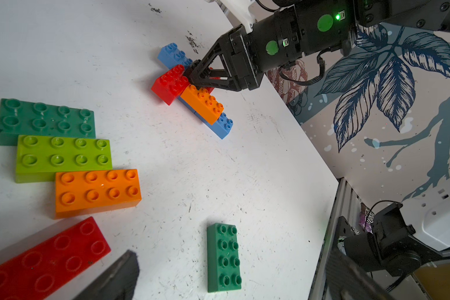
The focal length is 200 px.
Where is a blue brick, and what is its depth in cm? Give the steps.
Pixel: (171, 57)
Edges: (166, 66), (181, 50)
Apparent span = sqrt((181 - 166)^2 + (66 - 50)^2) = 22 px
Actual span: about 3.6 cm
Depth = focal length * actual span / apparent span = 200 * 3.6 / 22 = 32.7 cm
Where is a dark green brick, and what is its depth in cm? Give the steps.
Pixel: (224, 272)
Edges: (207, 257), (238, 257)
Apparent span = 238 - 207 = 31 px
Actual span: about 3.5 cm
Depth = focal length * actual span / apparent span = 200 * 3.5 / 31 = 22.6 cm
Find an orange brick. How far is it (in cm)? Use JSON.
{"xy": [90, 192], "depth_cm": 16.5}
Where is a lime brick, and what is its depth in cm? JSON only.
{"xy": [47, 155], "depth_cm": 16.0}
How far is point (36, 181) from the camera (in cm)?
16.1
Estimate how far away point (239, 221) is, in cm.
28.4
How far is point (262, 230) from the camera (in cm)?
30.5
